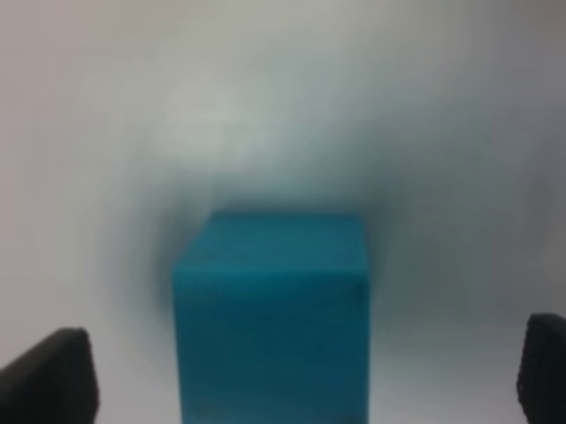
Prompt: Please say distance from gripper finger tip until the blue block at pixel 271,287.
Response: 22 millimeters.

